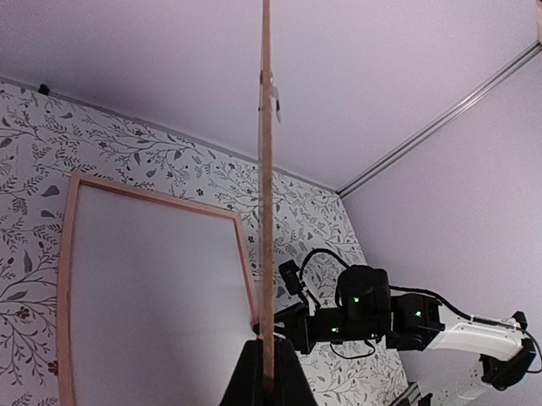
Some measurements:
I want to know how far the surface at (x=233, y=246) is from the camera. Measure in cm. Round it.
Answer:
57 centimeters
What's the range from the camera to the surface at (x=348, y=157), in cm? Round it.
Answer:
94 centimeters
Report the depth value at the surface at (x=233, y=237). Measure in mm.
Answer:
582 millimeters
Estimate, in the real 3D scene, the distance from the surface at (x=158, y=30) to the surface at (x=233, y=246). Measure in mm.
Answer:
427 millimeters
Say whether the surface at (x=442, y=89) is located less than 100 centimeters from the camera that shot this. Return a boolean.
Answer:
True
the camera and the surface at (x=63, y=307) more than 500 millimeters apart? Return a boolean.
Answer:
False
